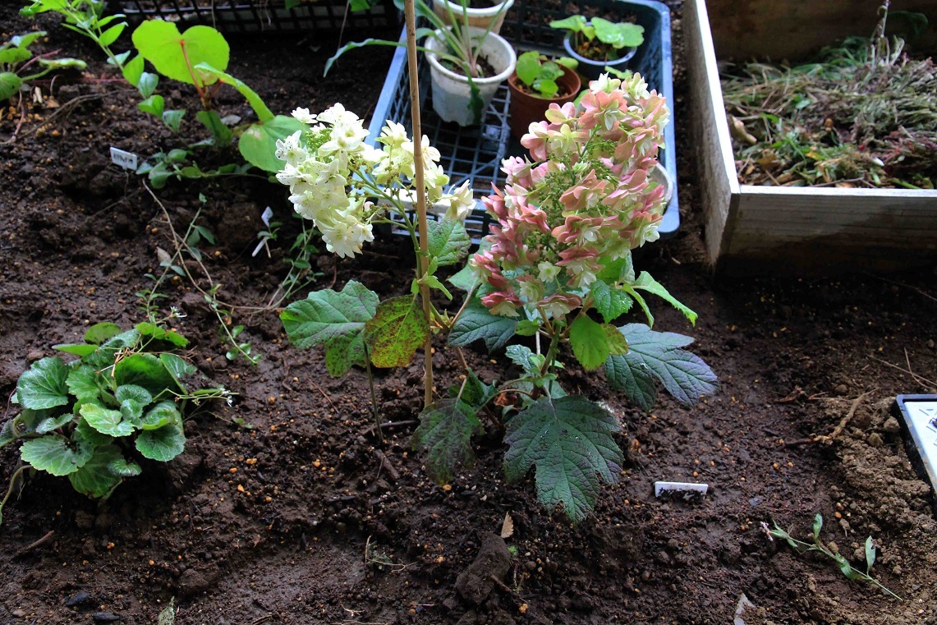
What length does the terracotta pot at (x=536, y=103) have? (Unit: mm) Roughly 106 mm.
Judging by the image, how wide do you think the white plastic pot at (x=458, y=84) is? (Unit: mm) Roughly 121 mm.
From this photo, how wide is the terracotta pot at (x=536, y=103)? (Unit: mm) Roughly 73 mm.
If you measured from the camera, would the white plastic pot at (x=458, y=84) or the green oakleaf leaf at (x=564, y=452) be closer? The green oakleaf leaf.
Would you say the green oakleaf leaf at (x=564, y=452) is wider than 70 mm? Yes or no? Yes.
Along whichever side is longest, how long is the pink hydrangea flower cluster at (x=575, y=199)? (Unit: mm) Roughly 201 mm.
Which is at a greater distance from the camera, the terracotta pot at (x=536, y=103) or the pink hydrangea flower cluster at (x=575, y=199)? The terracotta pot.
